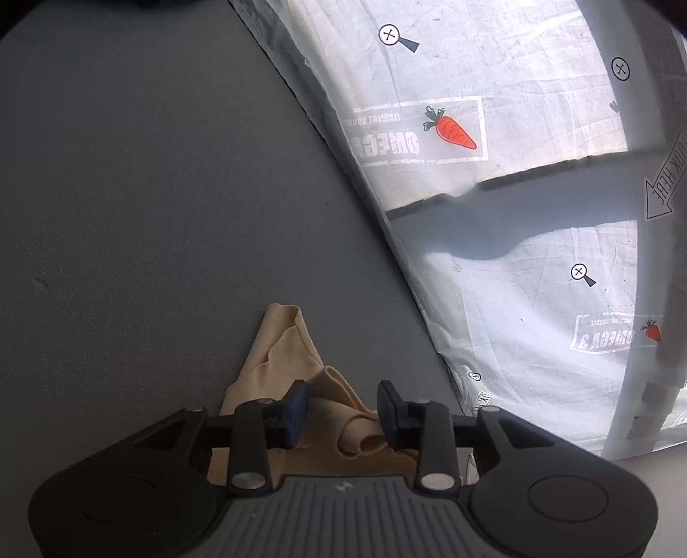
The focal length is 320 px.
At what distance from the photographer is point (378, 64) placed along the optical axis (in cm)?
29.1

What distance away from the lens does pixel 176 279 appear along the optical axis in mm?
172

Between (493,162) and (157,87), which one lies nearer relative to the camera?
(157,87)

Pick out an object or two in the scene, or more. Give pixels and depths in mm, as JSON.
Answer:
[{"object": "white carrot-printed plastic sheet", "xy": [494, 300], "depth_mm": 460}, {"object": "rumpled beige cloth garment", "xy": [288, 356], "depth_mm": 220}, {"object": "flat grey tabletop", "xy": [150, 193], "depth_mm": 162}]

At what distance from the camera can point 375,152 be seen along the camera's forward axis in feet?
1.224

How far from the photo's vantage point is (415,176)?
37.3 centimetres

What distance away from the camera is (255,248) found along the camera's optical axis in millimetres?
233

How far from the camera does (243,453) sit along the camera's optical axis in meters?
0.071

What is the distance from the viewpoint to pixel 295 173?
0.959ft

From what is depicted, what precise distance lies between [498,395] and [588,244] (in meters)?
0.386

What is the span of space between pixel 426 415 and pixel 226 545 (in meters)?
0.069

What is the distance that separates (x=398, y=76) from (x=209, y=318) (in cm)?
33.1

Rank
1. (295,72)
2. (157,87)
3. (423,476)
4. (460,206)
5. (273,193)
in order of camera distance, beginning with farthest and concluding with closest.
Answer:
(460,206) > (295,72) > (273,193) > (157,87) > (423,476)

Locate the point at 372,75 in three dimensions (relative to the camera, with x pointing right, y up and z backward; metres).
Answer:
(0.036, 0.283, -0.303)

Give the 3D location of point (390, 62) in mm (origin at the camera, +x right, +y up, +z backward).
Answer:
(55, 290, -284)

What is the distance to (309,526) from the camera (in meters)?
0.049

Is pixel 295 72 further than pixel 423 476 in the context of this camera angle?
Yes

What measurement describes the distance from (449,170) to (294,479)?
1.257ft
